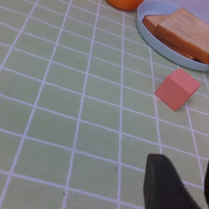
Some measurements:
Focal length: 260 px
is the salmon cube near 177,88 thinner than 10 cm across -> yes
